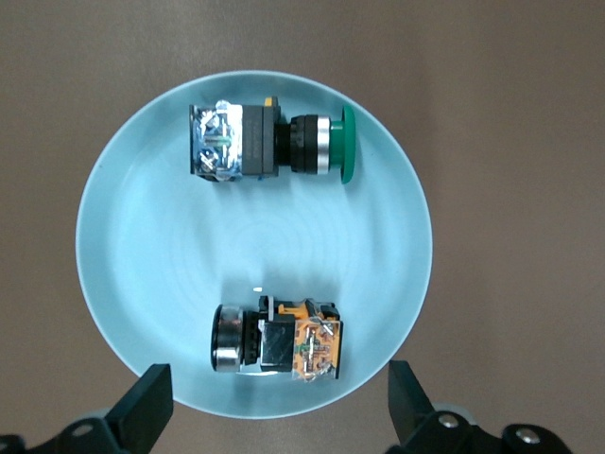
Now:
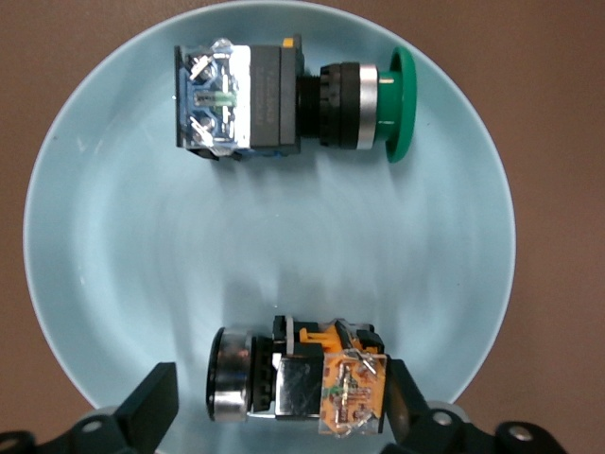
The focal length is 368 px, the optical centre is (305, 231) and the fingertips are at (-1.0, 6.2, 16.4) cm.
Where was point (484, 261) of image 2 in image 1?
[412, 254]
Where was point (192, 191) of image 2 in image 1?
[198, 204]
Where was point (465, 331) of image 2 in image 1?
[400, 305]
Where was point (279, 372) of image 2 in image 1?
[263, 333]
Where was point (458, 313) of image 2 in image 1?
[396, 292]
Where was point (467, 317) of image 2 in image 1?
[402, 295]
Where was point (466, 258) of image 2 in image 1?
[400, 252]
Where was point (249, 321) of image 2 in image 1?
[241, 300]
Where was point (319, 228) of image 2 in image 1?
[293, 230]
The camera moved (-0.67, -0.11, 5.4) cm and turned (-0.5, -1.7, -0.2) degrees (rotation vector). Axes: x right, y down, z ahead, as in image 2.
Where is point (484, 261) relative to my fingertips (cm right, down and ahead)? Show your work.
In image 1: (412, 254)
Lens distortion: small
Without the rotation = (412, 254) rotated by (0.5, 1.7, 0.2) degrees = (424, 251)
Shift in x = 424 - 484 = -60 px
Pixels from centre = 424 - 305 = 119 px
Depth = (focal length * move right - pixels from centre * move ahead) / shift = (368 * (-0.67) - 119 * 5.4) / (-60) = (-246.56 - 642.6) / (-60) = -889.16 / (-60) = 14.8 cm
Right of the camera = (x - centre x) * depth / focal length = (484 - 305) * 14.8 / 368 = 7.2 cm
Down from the camera = (y - centre y) * depth / focal length = (261 - 231) * 14.8 / 368 = 1.2 cm
Offset = (right, down, depth) - fingertips = (7.2, 1.2, 14.8) - (-1.0, 6.2, 16.4) = (8.2, -5.0, -1.6) cm
Between the fingers? no
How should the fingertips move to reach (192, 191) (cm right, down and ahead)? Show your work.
In image 1: (198, 204)
Lens distortion: small
Without the rotation = (198, 204) rotated by (0.5, 1.7, 0.2) degrees = (210, 201)
Shift in x = 210 - 192 = 18 px
Pixels from centre = 210 - 305 = -95 px
Depth = (focal length * move right - pixels from centre * move ahead) / shift = (368 * (-0.67) - (-95) * 5.4) / 18 = (-246.56 - (-513)) / 18 = 266.44 / 18 = 14.8 cm
Right of the camera = (x - centre x) * depth / focal length = (192 - 305) * 14.8 / 368 = -4.5 cm
Down from the camera = (y - centre y) * depth / focal length = (191 - 231) * 14.8 / 368 = -1.6 cm
Offset = (right, down, depth) - fingertips = (-4.5, -1.6, 14.8) - (-1.0, 6.2, 16.4) = (-3.5, -7.8, -1.6) cm
Between the fingers? no
